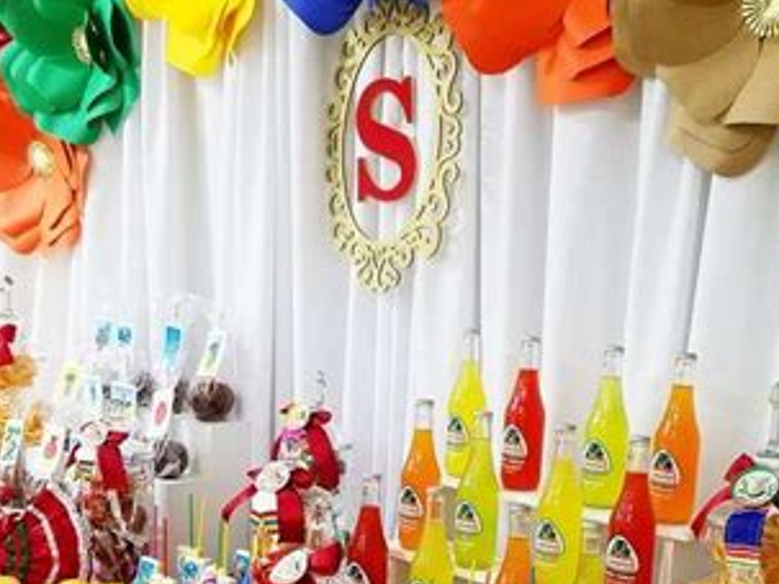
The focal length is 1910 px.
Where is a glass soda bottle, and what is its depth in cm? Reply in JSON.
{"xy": [677, 448], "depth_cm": 267.9}
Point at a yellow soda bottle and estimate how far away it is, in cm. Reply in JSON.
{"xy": [559, 518], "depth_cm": 269.0}
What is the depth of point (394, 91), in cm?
311.7
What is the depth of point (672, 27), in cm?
256.7
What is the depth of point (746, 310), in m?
2.68
